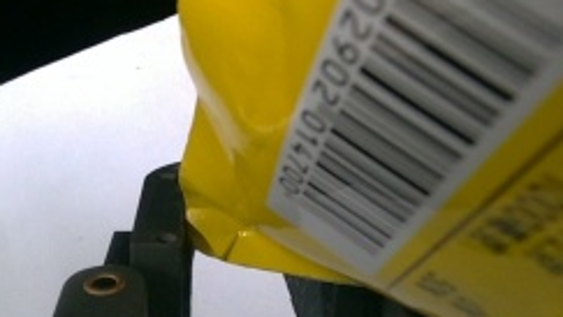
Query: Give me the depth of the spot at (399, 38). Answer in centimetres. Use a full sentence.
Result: The camera sees the spot at (399, 38) at a depth of 4.8 centimetres.
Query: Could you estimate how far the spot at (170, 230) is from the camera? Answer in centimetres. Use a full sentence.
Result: The spot at (170, 230) sits 8.0 centimetres from the camera.
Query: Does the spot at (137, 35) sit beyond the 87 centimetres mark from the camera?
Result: nope
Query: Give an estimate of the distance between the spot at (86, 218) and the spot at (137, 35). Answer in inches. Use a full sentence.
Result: The estimated distance from the spot at (137, 35) to the spot at (86, 218) is 7.3 inches.
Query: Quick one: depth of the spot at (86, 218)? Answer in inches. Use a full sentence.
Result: Looking through the camera, the spot at (86, 218) is about 10.7 inches away.
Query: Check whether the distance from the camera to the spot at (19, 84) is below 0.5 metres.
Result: yep
